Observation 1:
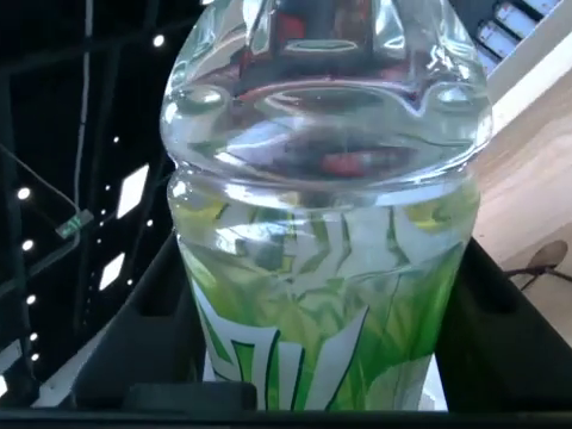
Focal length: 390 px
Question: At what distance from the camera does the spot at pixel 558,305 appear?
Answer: 38.2 cm

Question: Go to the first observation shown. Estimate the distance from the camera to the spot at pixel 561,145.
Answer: 38.7 cm

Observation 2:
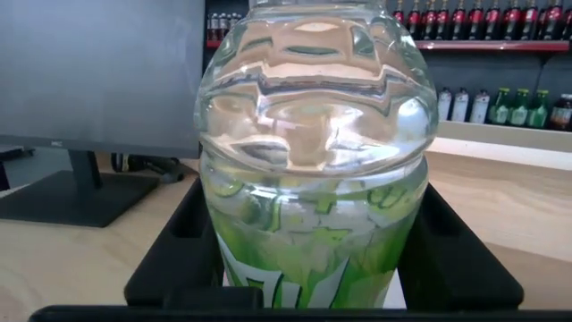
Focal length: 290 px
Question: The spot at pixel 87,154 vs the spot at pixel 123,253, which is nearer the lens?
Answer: The spot at pixel 123,253

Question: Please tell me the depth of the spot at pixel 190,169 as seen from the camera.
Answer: 63.9 cm

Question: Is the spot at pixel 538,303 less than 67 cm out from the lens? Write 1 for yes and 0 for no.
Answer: 1

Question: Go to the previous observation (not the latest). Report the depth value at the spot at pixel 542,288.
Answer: 41.7 cm

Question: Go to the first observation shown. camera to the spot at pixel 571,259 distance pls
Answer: 41.1 cm

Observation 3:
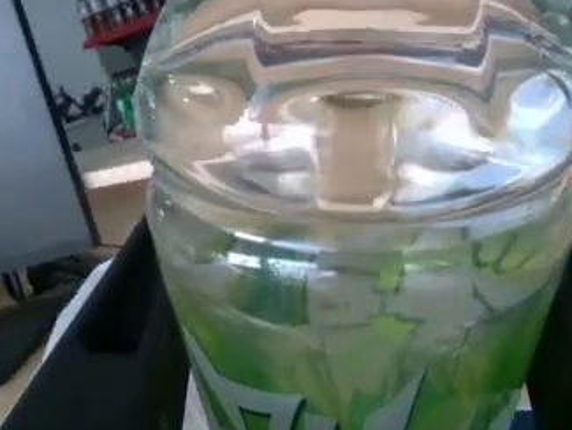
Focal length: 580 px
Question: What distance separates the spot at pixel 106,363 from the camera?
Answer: 8.3 cm

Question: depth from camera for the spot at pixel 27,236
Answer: 66.8 cm

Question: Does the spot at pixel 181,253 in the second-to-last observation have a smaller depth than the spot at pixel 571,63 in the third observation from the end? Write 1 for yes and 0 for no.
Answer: 1

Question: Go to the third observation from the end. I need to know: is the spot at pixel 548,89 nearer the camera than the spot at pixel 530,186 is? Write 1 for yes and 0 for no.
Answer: 1

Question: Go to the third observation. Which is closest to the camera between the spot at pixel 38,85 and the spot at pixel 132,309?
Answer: The spot at pixel 132,309

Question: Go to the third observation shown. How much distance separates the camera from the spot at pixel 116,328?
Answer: 9.2 cm

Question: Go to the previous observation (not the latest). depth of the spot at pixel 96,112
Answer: 47.3 cm

